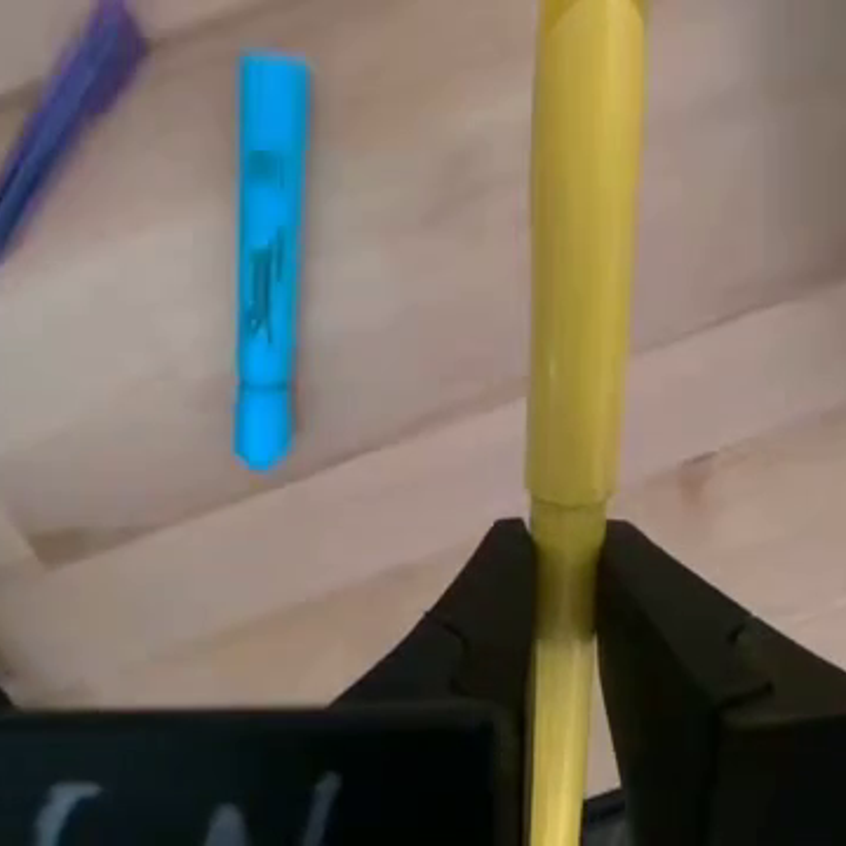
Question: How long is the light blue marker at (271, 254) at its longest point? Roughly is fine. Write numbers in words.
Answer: Five inches.

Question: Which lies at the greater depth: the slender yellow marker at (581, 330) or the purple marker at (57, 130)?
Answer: The purple marker.

